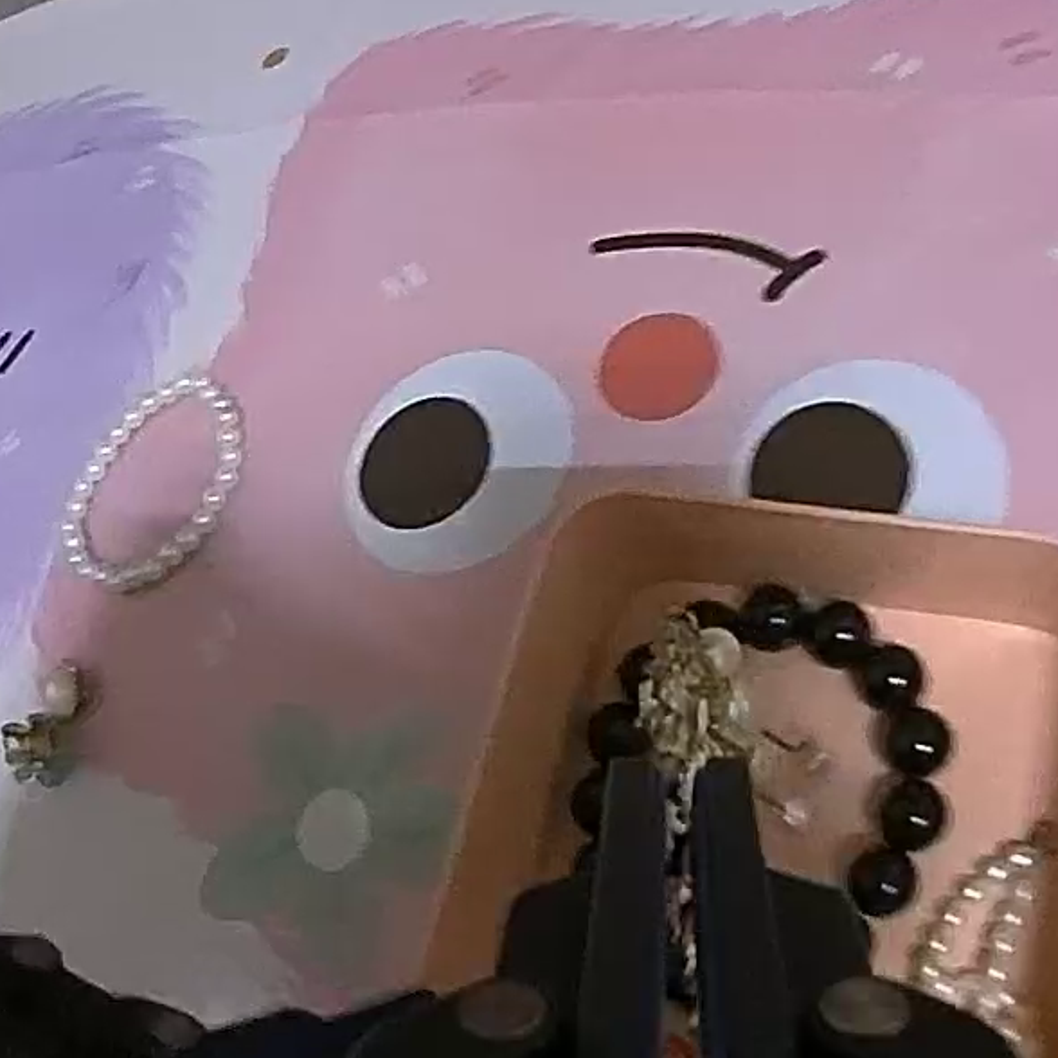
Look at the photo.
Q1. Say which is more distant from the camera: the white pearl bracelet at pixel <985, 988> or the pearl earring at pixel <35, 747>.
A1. the pearl earring

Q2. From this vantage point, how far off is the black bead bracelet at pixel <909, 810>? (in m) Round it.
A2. 0.22 metres

